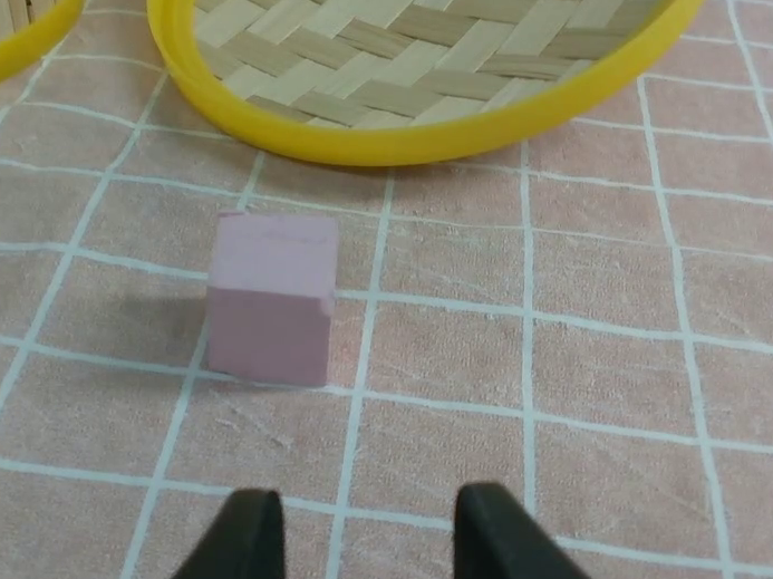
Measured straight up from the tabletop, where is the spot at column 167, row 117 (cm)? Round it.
0cm
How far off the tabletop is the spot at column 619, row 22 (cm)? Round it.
4cm
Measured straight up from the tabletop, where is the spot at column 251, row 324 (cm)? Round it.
2cm
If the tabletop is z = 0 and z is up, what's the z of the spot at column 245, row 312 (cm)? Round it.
3cm
